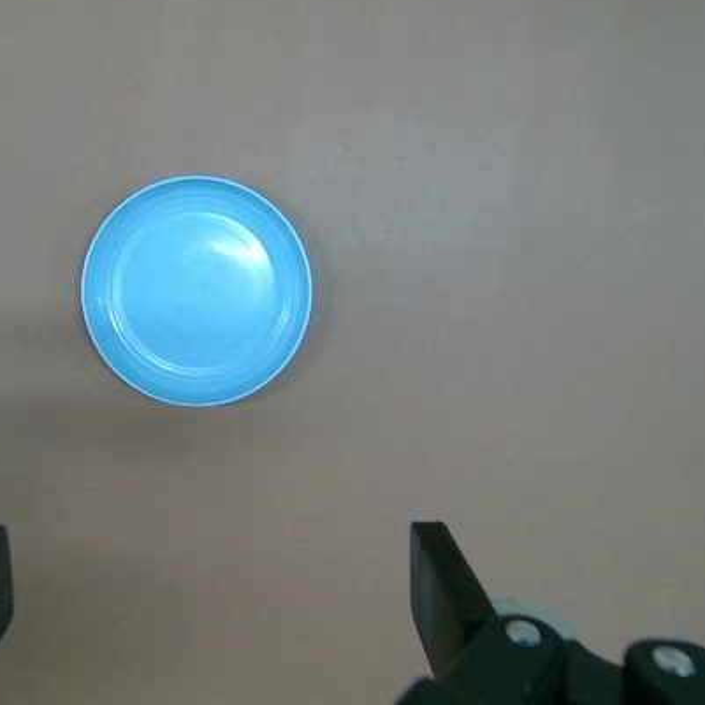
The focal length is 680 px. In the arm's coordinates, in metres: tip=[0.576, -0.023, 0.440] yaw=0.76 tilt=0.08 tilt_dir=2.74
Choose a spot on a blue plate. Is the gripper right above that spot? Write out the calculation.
Blue plate: pixel (196, 278)
Spot straight below the gripper: (255, 332)
Error right in the picture ≈ -0.053 m
Error up in the picture ≈ 0.047 m
Picture right, in the arm's axes = (cos(yaw), sin(yaw)) = (cos(0.76), sin(0.76)) = (0.725, 0.689)
Picture up, in the arm's axes = (-sin(yaw), cos(yaw)) = (-0.689, 0.725)
Move = error right * picture right + error up * picture up = -0.053 * (0.725, 0.689) + 0.047 * (-0.689, 0.725) = (-0.071, -0.002) m
Target = tip + move = (0.576, -0.023) + (-0.071, -0.002) = (0.505, -0.025) m
Length of the move = sqrt((-0.071)^2 + (-0.002)^2) = 0.071 m
Lined up (within 0.02 m)? 0.071 >= 0.02, so no
